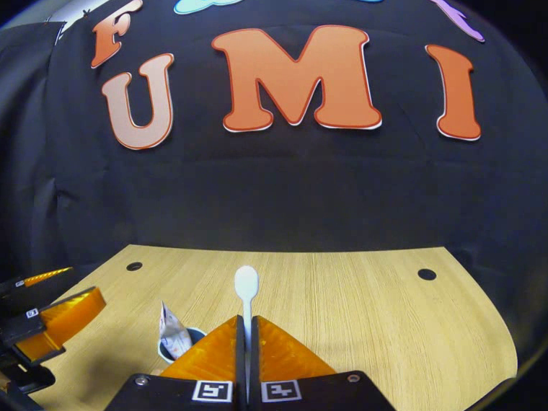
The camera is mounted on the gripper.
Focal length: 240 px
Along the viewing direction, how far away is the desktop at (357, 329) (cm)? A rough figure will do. Around 33 centimeters
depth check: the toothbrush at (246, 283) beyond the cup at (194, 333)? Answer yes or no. No
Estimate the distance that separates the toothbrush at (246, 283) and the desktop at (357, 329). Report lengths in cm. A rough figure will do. Around 32 centimeters
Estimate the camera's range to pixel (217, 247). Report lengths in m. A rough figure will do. Around 0.69 meters
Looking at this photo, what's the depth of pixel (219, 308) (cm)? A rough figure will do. Around 42 centimeters
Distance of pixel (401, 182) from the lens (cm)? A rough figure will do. Around 49 centimeters
